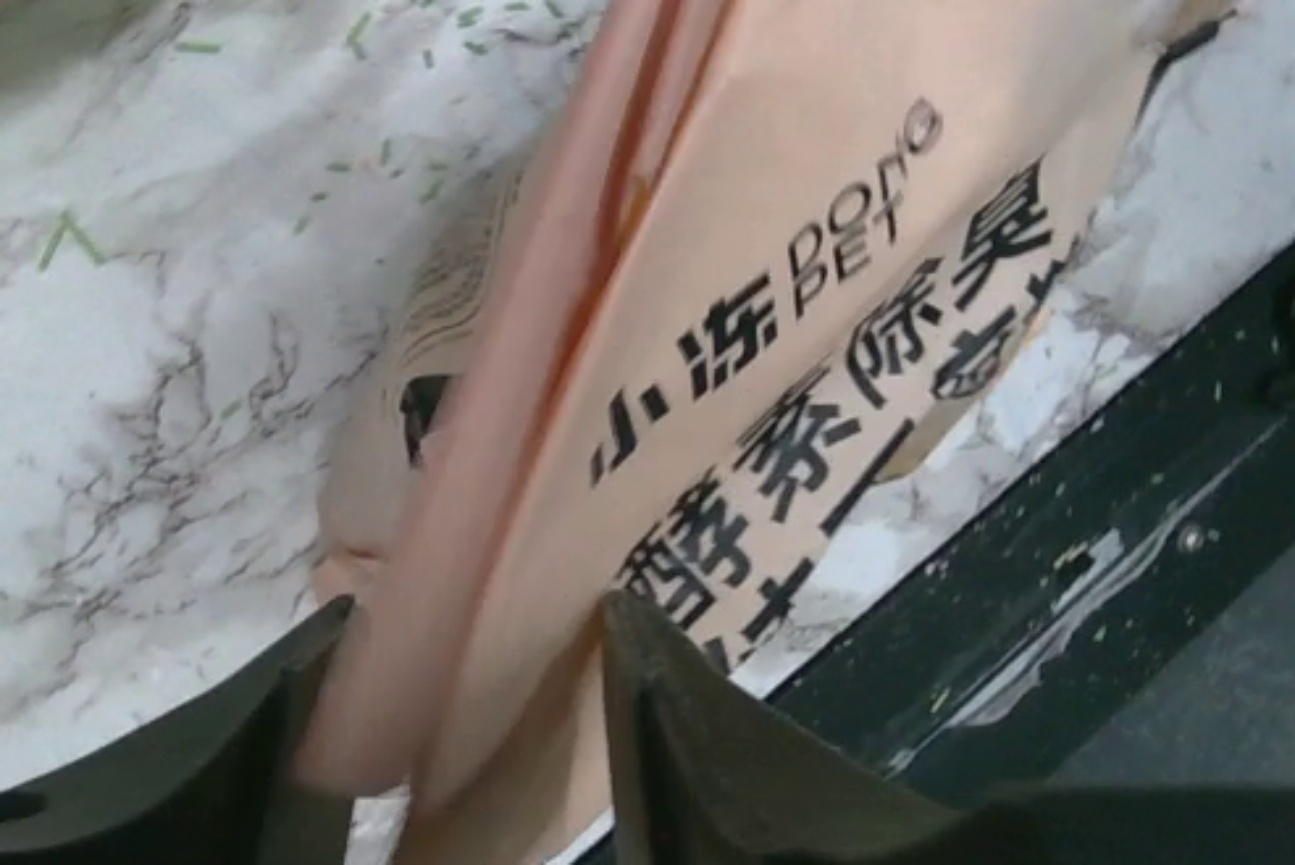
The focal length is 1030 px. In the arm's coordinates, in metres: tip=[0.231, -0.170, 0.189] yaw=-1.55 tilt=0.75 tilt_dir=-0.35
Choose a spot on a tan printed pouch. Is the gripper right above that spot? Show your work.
Tan printed pouch: at (797, 216)
Where the gripper would land: (485, 615)
Gap right in the image ≈ 0.039 m
Gap up in the image ≈ 0.055 m
Image right, in the arm's axes = (cos(yaw), sin(yaw)) = (cos(-1.55), sin(-1.55)) = (0.021, -1.000)
Image up, in the arm's axes = (-sin(yaw), cos(yaw)) = (1.000, 0.021)
Move = gap right × image right + gap up × image up = 0.039 × (0.021, -1.000) + 0.055 × (1.000, 0.021) = (0.056, -0.038) m
Goal = tip + move = (0.231, -0.170) + (0.056, -0.038) = (0.287, -0.208) m
Length of the move = √(0.056² + (-0.038)²) = 0.068 m
Lined up (within 0.02 m)? 0.068 ≥ 0.02, so no
